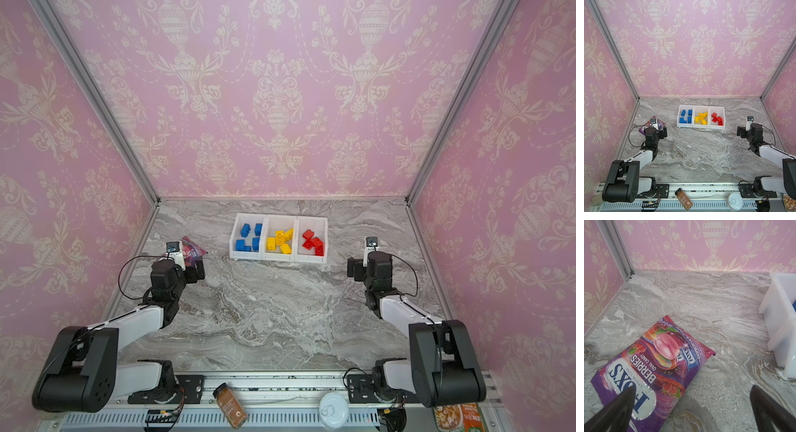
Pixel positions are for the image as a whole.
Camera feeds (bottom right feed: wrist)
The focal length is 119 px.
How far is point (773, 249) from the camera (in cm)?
37.8
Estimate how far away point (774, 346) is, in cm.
20.4
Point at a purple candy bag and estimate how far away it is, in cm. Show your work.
Pixel: (652, 363)
Edge pixels: (620, 353), (679, 398)
Size in pixels = √((679 - 620)² + (398 - 353)²) = 74 px
Physical size ≈ 11.9 cm
Depth = focal length · physical size / size in pixels = 119 · 11.9 / 74 = 19.1 cm
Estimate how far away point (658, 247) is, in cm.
40.7
